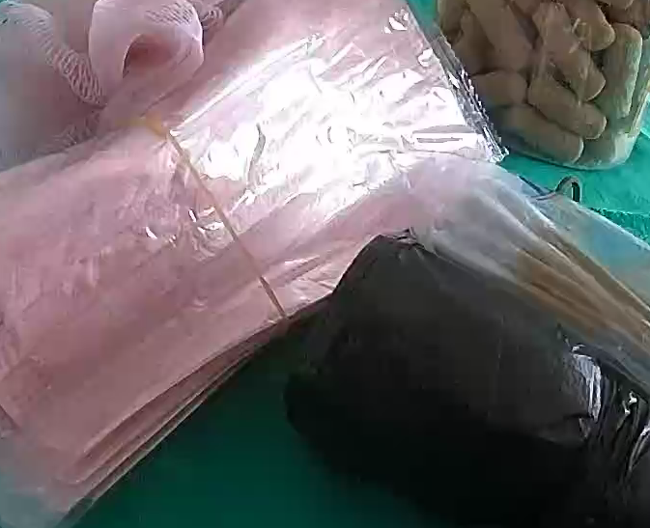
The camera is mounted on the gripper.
1. What distance separates point (x=263, y=47) from the camera?
A: 2.5 in
B: 4.8 in
C: 9.2 in
D: 1.3 in
B
2. Estimate depth: point (x=645, y=49).
A: 4.9 in
B: 3.2 in
C: 7.3 in
C
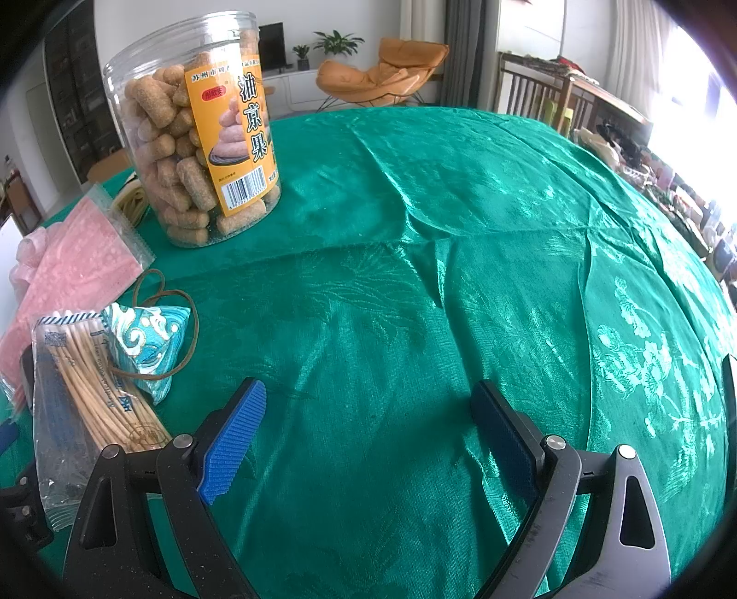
3. What distance separates point (x=280, y=87) from the camera?
A: 71.3 in
B: 143.1 in
A
4. Estimate depth: point (x=456, y=379).
A: 4.6 in
B: 7.2 in
A
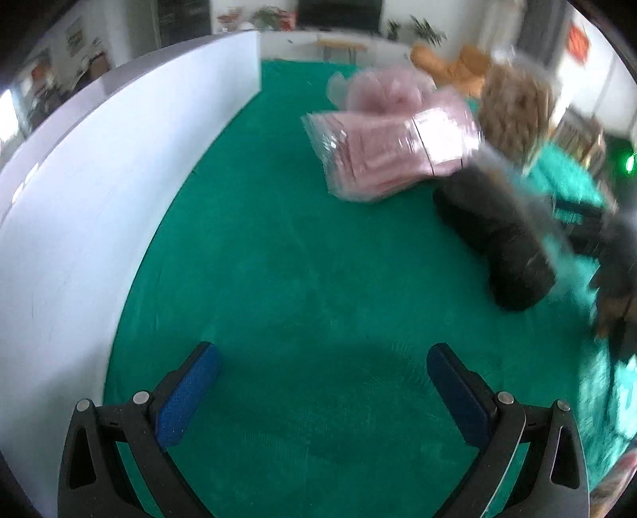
5. What distance separates point (x=245, y=316) from the camera?
A: 9.4 in
B: 20.3 in
C: 2.0 in
D: 4.3 in
D
6. Estimate depth: point (x=208, y=312).
A: 9.4 in
B: 20.5 in
C: 4.3 in
C
